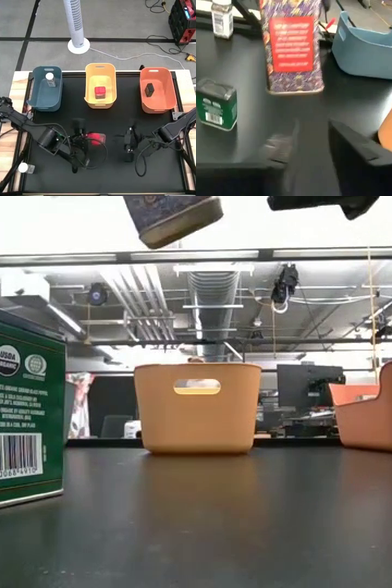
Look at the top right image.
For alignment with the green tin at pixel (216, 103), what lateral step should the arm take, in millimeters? left 138 mm
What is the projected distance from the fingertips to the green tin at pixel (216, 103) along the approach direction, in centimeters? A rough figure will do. approx. 15 cm
